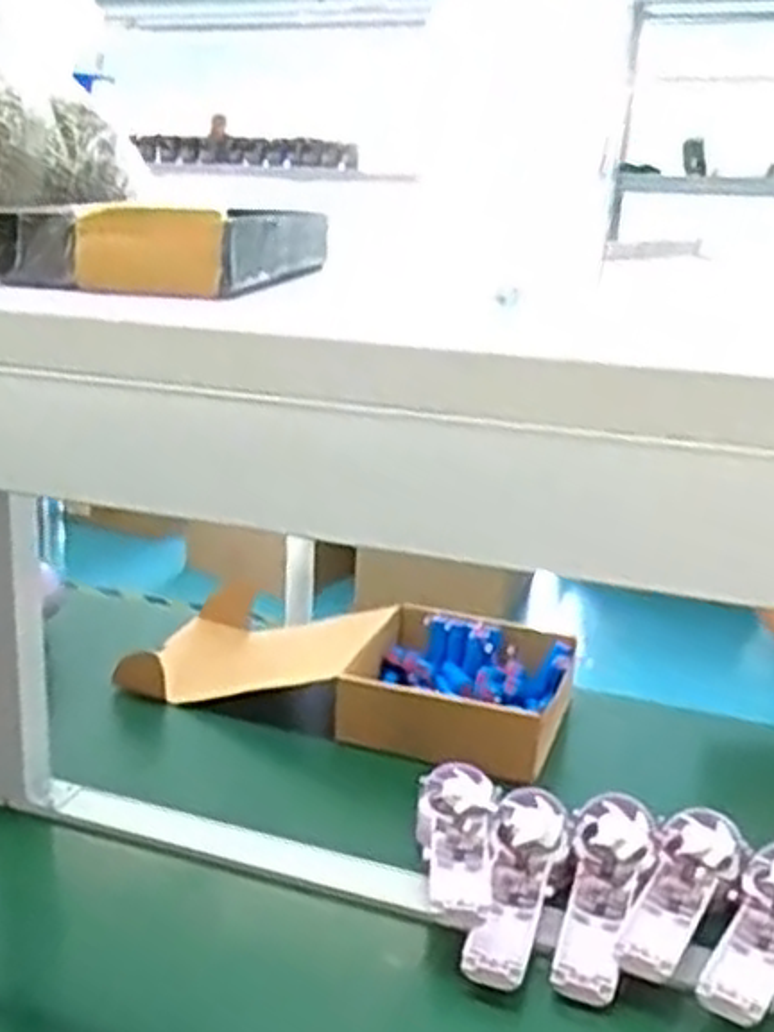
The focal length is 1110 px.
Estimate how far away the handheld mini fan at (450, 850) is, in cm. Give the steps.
Edge pixels: (459, 762), (446, 915)
True size ≈ 11.8 cm
Apparent size = sqrt((459 - 446)^2 + (915 - 762)^2) = 154 px
Depth = focal length * true size / apparent size = 1110 * 11.8 / 154 = 85.1 cm
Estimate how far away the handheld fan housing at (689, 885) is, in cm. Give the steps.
Edge pixels: (715, 810), (650, 983)
True size ≈ 13.4 cm
Apparent size = sqrt((715 - 650)^2 + (983 - 810)^2) = 185 px
Depth = focal length * true size / apparent size = 1110 * 13.4 / 185 = 80.4 cm
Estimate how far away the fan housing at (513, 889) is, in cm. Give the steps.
Edge pixels: (543, 790), (493, 990)
True size ≈ 15.3 cm
Apparent size = sqrt((543 - 493)^2 + (990 - 790)^2) = 206 px
Depth = focal length * true size / apparent size = 1110 * 15.3 / 206 = 82.4 cm
